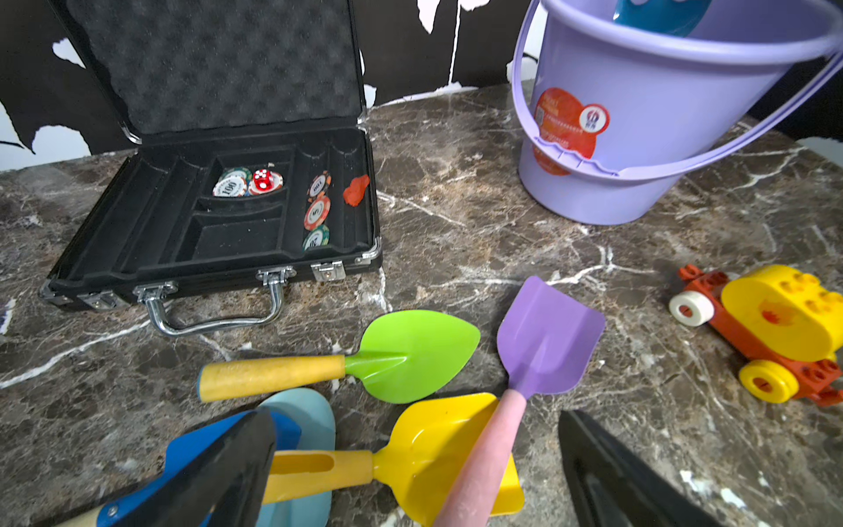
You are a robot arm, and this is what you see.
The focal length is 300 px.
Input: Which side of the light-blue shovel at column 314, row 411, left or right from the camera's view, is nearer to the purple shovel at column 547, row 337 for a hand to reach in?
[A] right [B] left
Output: [A] right
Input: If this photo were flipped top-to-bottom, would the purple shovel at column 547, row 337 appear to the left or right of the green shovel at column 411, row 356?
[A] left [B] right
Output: [B] right
